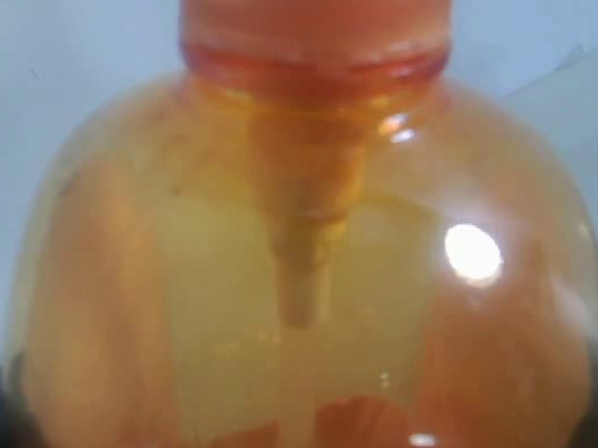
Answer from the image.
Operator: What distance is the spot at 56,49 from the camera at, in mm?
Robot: 321 mm
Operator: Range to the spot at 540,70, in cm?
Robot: 38.9 cm
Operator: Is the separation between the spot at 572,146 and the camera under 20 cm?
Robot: no
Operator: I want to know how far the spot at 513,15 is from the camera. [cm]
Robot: 36.0 cm
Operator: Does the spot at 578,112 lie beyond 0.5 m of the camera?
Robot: no
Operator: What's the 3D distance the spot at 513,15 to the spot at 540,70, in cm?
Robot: 5.0 cm
